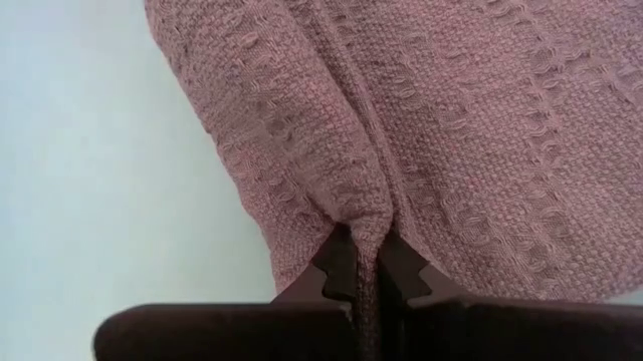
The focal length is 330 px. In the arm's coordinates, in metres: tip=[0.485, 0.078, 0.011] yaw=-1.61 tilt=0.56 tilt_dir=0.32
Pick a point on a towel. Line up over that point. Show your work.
Towel: pixel (359, 217)
Spot straight below the gripper: (359, 236)
Error right in the picture: about 0.004 m
Error up in the picture: about 0.006 m
Picture right, in the arm's axes = (cos(yaw), sin(yaw)) = (cos(-1.61), sin(-1.61)) = (-0.039, -0.999)
Picture up, in the arm's axes = (-sin(yaw), cos(yaw)) = (0.999, -0.039)
Move = error right * picture right + error up * picture up = 0.004 * (-0.039, -0.999) + 0.006 * (0.999, -0.039) = (0.006, -0.004) m
Goal = tip + move = (0.485, 0.078) + (0.006, -0.004) = (0.491, 0.074) m
Length of the move = sqrt(0.006^2 + (-0.004)^2) = 0.007 m
Lined up already (within 0.02 m)? 0.007 < 0.02, so yes
